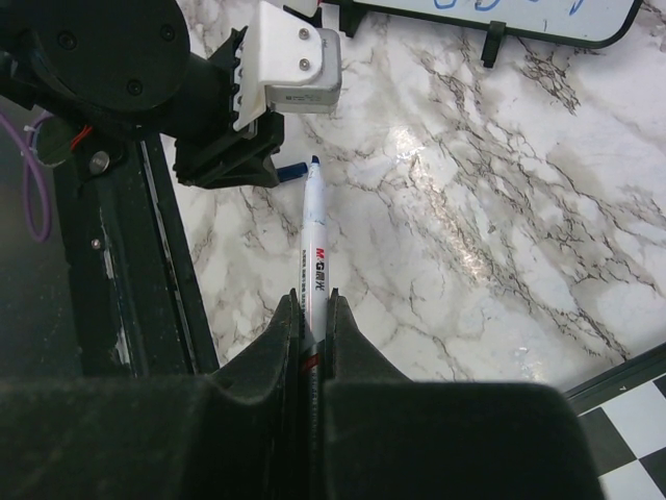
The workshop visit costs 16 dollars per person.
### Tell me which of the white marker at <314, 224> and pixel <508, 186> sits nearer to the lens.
Closer: the white marker at <314, 224>

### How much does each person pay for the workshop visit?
16 dollars

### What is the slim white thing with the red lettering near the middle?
a marker pen

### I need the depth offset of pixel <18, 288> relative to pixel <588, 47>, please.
171 mm, approximately.

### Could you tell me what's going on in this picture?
A dark gripper in the foreground holds a white marker with its blue tip exposed, while another robot arm at the left holds a small blue piece. They are over a white, marble-patterned surface, with part of a white board with blue writing at the top and a black-and-white checkered pattern in the lower right corner.

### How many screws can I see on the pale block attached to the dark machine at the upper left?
I can see two screws on it.

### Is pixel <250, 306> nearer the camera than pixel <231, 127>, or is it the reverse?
That's pixel <231, 127>.

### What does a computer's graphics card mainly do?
It processes and renders the images that are shown on the screen.

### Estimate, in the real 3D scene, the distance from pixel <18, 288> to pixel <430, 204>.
Straight line: 498 mm.

